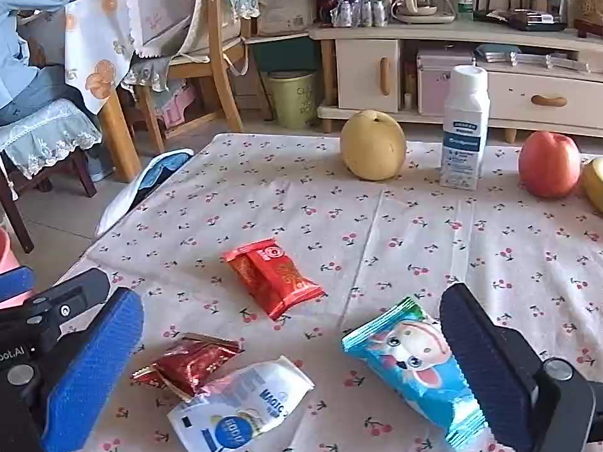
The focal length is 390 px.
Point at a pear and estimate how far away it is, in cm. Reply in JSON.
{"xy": [372, 143], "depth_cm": 43.0}
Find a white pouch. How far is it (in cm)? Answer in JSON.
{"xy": [237, 404], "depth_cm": 22.0}
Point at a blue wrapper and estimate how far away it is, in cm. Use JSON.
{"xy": [419, 372], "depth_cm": 21.9}
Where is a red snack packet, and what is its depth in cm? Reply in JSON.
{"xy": [273, 274], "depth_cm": 32.3}
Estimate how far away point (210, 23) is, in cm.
131.9
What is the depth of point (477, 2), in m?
1.397
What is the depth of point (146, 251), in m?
0.399
